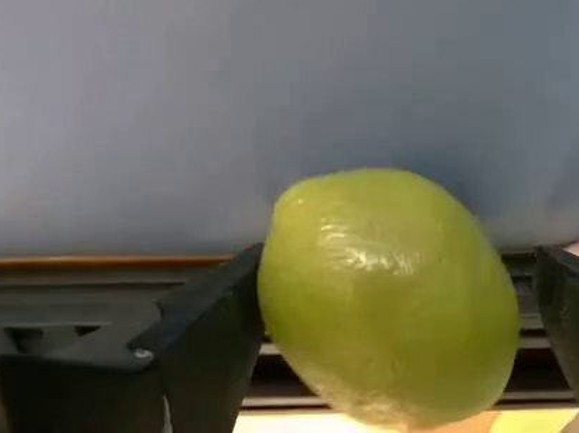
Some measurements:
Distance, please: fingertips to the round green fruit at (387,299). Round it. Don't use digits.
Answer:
three centimetres
